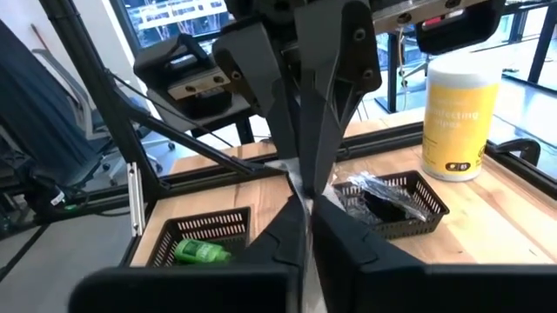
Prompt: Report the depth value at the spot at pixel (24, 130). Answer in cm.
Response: 215.0 cm

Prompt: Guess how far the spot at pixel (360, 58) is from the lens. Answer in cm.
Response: 13.0 cm

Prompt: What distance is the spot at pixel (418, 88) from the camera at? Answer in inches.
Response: 121.9 in

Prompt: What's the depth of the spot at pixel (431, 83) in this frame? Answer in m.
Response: 0.482 m

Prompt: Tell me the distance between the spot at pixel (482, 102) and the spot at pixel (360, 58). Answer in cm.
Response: 42.5 cm

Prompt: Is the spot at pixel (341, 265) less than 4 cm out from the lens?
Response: Nope

